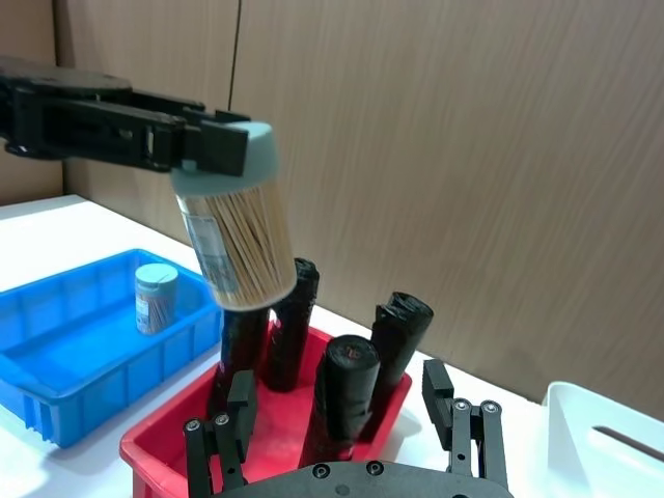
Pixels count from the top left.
### Distance of the surface at (431, 214) from the lens? Use centimetres.
55.7

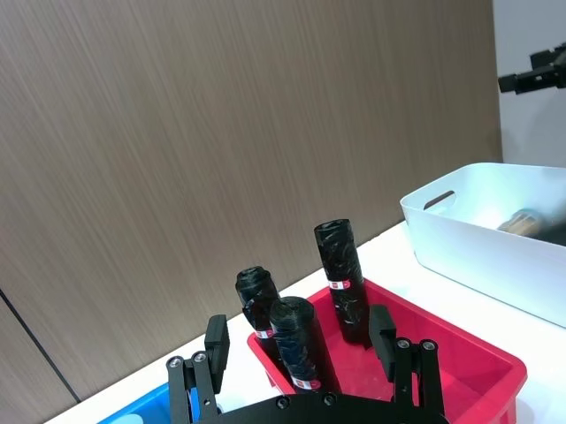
### Distance of the surface at (251, 276) from the lens? Use centimetres.
37.6

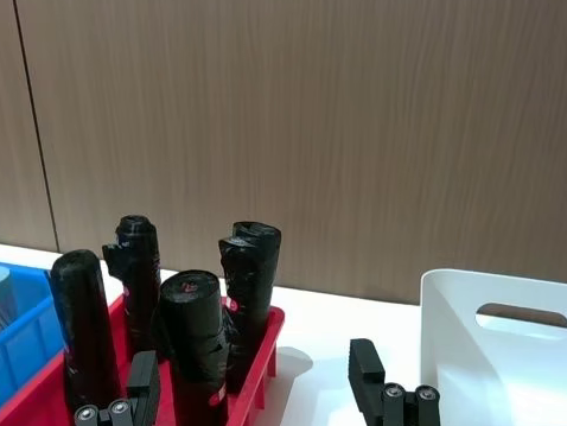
### Distance of the surface at (185, 311) from the lens? Use centimetres.
31.5

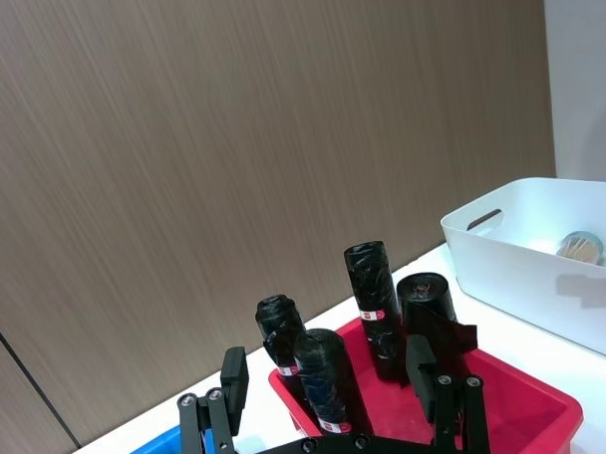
### Distance of the surface at (128, 352) from the lens? Use centimetres.
51.9

